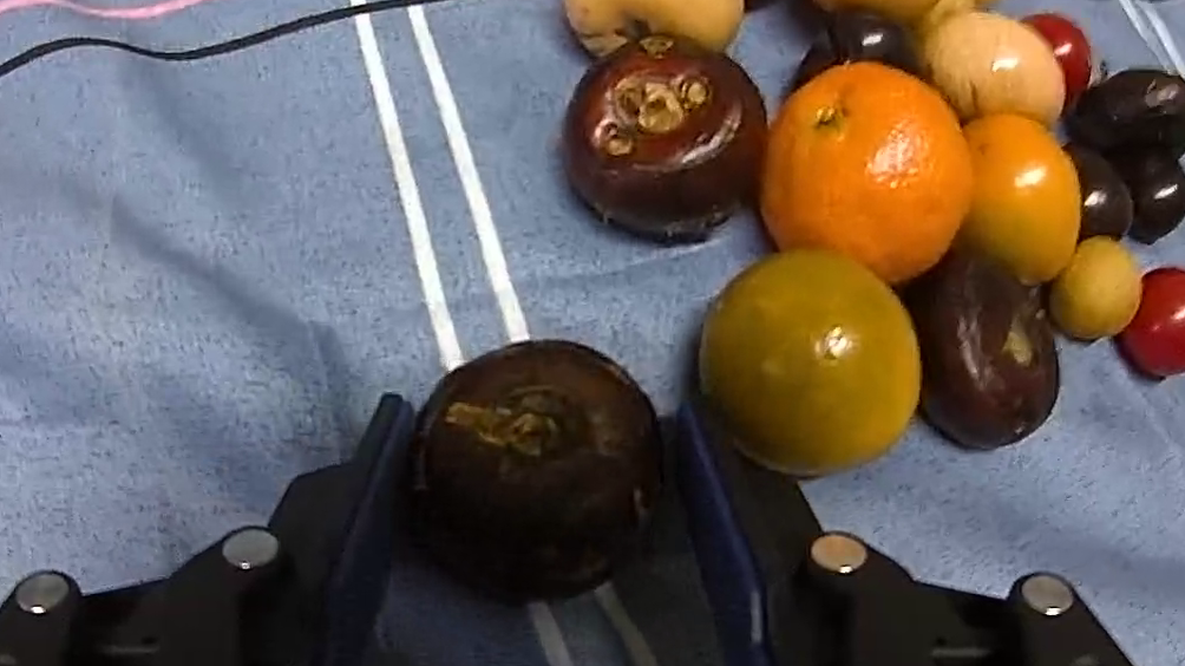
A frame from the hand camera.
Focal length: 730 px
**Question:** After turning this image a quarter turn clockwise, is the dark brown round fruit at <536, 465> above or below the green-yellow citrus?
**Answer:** Above.

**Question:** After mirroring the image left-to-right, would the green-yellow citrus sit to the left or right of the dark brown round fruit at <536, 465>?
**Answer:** Left.

